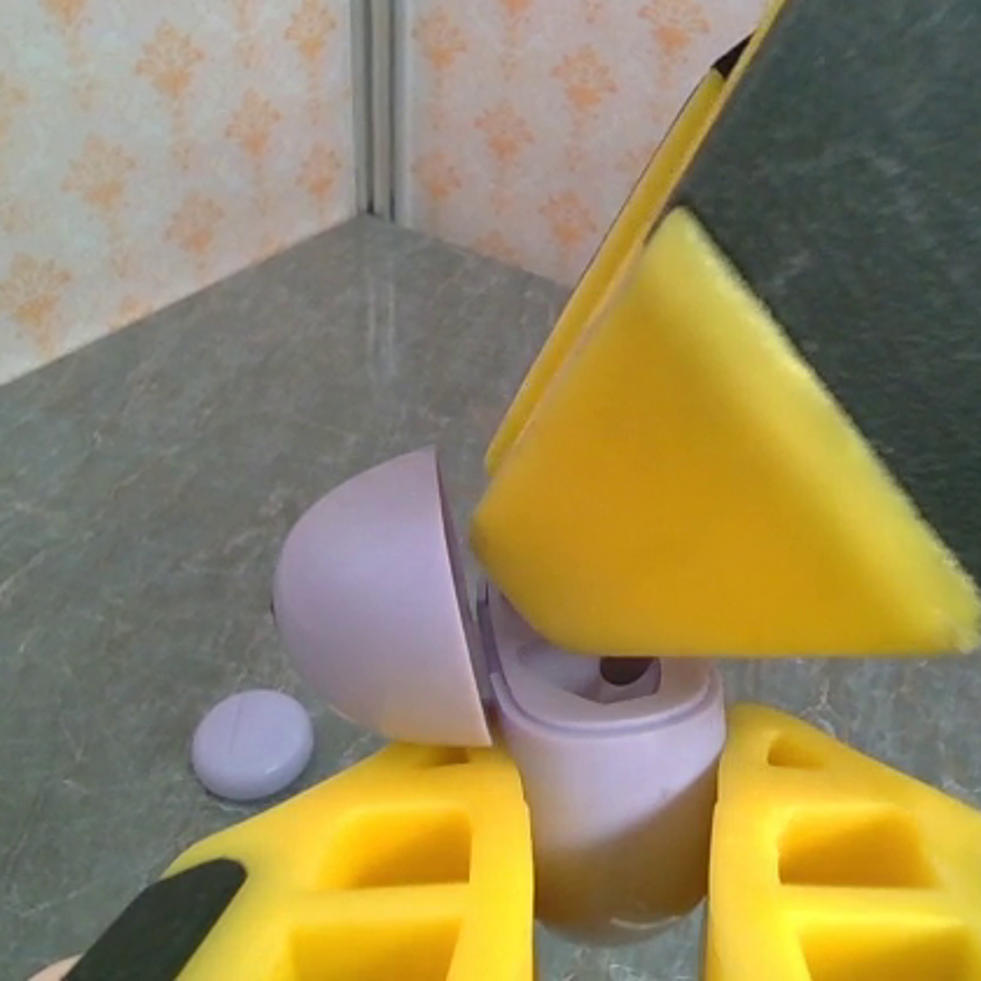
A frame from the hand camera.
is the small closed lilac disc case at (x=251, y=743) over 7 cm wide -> no
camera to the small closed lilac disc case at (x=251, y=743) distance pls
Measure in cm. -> about 38.6 cm
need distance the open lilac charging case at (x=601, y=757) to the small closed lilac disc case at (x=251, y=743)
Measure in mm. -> about 364 mm
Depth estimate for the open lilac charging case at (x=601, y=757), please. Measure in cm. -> about 7.3 cm
